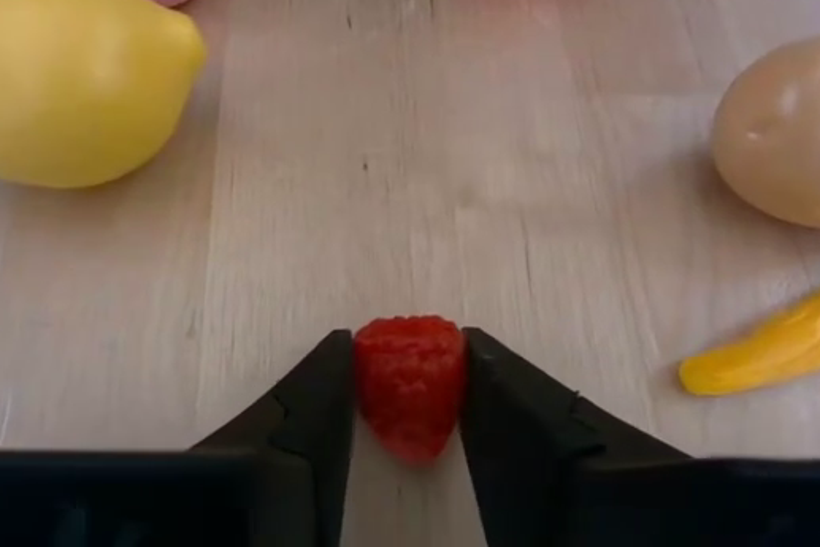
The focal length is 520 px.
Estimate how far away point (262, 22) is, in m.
0.139
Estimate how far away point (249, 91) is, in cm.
13.1
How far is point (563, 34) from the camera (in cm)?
14.0
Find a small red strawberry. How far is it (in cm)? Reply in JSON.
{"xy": [406, 379], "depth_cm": 8.9}
